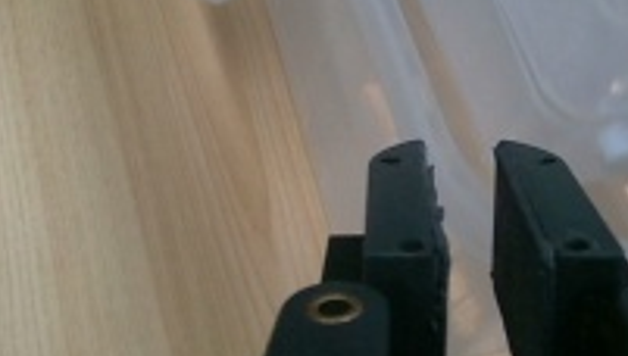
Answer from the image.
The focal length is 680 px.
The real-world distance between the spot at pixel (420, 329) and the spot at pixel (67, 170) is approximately 188 mm.
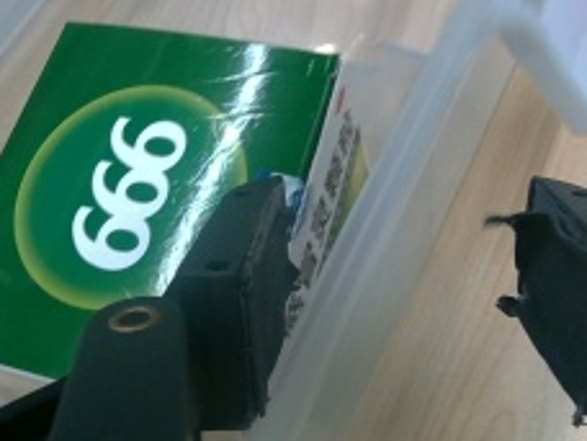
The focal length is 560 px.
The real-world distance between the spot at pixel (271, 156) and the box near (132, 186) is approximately 32 mm.
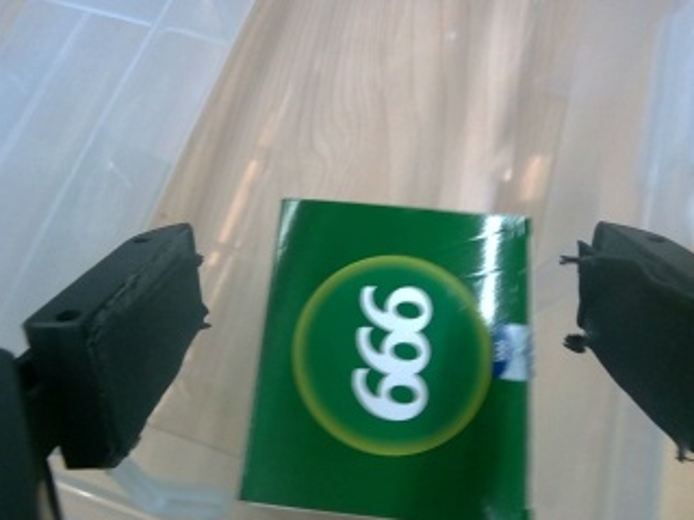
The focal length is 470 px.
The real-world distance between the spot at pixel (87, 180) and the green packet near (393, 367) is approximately 194 mm.
